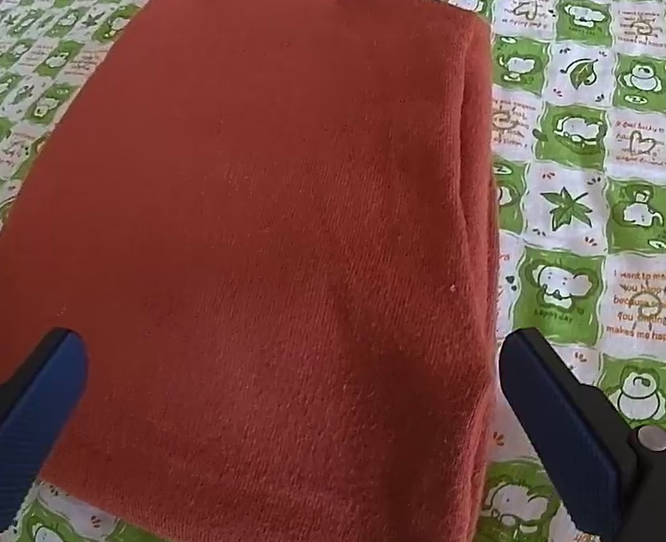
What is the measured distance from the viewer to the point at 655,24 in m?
0.245

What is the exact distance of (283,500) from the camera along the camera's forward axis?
154 millimetres

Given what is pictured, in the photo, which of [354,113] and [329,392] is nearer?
[329,392]

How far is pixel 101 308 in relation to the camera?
7.22 inches

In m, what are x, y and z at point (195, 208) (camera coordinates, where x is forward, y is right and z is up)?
(0.200, -0.058, 0.025)

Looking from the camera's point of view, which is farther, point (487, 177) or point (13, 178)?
point (13, 178)

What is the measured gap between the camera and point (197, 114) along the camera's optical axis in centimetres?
22.7

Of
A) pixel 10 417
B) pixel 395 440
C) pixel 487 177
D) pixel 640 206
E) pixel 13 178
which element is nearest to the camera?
pixel 10 417

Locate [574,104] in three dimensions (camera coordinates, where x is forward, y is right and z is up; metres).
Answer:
(0.248, 0.141, 0.090)

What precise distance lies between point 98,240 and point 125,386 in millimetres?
67

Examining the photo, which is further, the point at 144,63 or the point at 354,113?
the point at 144,63

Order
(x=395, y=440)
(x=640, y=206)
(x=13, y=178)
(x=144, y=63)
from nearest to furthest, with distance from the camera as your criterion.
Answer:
(x=395, y=440), (x=640, y=206), (x=144, y=63), (x=13, y=178)

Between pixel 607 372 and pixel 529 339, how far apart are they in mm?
103

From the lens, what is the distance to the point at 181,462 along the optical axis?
160 millimetres

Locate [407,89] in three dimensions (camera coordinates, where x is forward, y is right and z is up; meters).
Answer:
(0.210, 0.035, 0.081)

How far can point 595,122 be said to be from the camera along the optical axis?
24.0 cm

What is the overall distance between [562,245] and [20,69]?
0.452 m

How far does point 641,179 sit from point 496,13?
14.6 cm

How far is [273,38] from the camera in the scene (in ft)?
0.846

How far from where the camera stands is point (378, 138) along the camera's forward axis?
20.4 centimetres

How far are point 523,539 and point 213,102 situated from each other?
23.9 cm

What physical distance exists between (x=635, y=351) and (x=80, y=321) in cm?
22.9

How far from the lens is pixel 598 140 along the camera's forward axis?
235 mm
